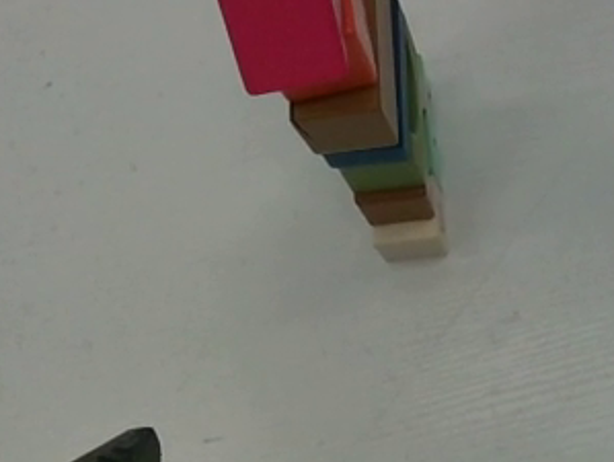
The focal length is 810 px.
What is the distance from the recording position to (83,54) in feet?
1.519

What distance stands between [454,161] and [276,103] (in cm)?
9.7

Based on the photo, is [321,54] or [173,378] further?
[173,378]

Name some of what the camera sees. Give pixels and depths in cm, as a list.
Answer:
- tower [358, 95]: 25.6 cm

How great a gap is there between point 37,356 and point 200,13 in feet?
0.641

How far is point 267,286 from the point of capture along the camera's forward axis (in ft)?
1.288

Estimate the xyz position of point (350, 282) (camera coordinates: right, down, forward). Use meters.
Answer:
(0.021, 0.024, 0.381)

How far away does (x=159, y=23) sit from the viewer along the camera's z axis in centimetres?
45.5

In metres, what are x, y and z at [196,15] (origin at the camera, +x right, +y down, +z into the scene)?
(-0.056, -0.111, 0.451)

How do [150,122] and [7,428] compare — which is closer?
[7,428]

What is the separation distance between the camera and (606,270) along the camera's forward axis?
1.143ft

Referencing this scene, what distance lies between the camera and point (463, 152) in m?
0.385

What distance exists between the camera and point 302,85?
23.0 centimetres

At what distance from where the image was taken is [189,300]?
0.402 meters

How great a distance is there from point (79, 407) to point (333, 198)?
160 millimetres

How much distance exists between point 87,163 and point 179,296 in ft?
0.301

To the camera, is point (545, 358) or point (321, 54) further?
point (545, 358)

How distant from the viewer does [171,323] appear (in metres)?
0.401
